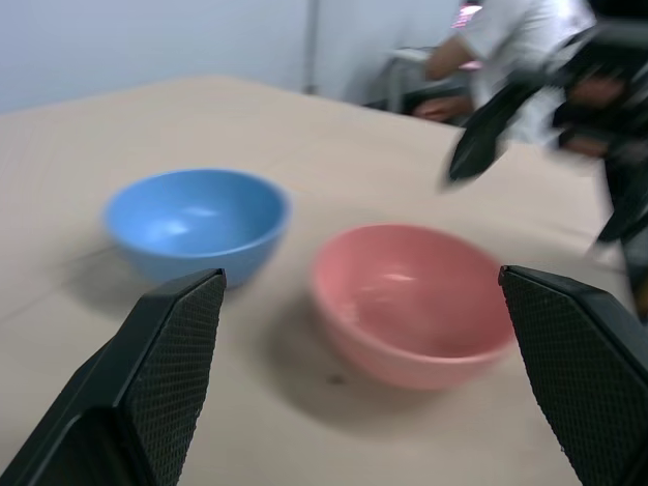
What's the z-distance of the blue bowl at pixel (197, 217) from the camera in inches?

14.2 inches

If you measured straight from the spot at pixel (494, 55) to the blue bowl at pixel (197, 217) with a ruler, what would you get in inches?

38.1 inches

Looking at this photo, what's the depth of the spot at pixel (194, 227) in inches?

14.0 inches

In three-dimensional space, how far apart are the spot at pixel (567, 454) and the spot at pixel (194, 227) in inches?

12.9 inches

